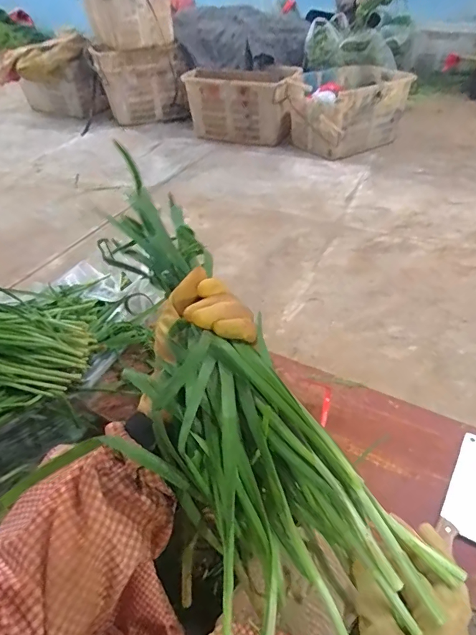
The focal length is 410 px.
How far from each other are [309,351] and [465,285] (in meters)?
0.72

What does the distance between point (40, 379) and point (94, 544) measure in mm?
456

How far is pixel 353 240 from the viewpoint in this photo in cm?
186.1

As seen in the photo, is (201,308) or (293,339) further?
(293,339)

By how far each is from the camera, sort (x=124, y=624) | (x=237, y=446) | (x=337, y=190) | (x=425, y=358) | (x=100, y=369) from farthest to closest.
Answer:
(x=337, y=190)
(x=425, y=358)
(x=100, y=369)
(x=124, y=624)
(x=237, y=446)

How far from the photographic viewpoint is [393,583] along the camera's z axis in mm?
232

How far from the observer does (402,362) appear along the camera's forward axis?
4.193 feet

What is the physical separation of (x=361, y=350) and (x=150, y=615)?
3.335 ft

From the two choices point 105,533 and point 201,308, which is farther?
point 201,308

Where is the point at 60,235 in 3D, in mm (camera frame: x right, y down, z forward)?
(-765, -349, 1922)

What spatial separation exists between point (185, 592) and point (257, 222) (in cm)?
185.9

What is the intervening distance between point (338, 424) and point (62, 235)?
163.7cm

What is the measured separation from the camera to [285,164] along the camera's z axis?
2.62m

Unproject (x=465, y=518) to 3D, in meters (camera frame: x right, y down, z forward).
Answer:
(0.327, 0.288, 0.542)

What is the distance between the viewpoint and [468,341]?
4.330ft

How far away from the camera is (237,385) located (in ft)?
1.04

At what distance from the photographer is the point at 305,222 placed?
6.657ft

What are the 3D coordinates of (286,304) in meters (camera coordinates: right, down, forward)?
(0.183, -0.045, 1.534)

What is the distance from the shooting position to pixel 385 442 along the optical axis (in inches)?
25.55

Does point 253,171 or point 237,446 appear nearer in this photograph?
point 237,446

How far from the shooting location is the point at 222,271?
171.5 cm

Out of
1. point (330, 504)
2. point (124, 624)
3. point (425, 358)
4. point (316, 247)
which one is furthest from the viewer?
point (316, 247)

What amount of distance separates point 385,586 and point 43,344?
2.057ft
